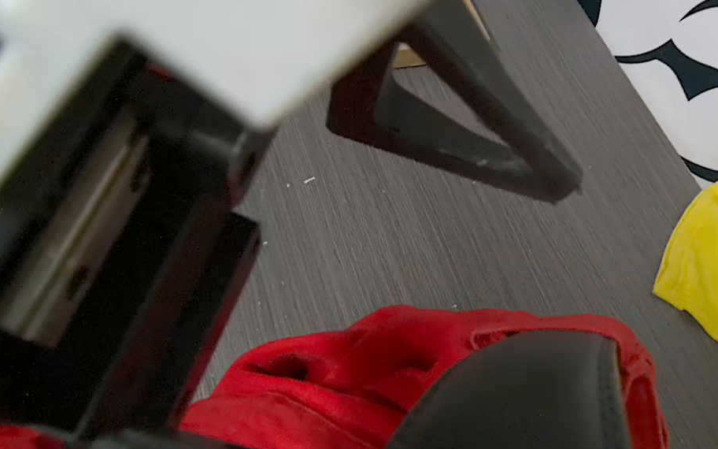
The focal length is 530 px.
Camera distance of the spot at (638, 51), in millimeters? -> 572mm
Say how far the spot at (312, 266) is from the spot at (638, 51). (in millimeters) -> 439mm
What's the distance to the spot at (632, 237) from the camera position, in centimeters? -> 44.8cm
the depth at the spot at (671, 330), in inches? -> 15.6in
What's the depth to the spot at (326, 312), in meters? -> 0.412m
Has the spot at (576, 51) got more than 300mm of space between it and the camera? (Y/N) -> Y
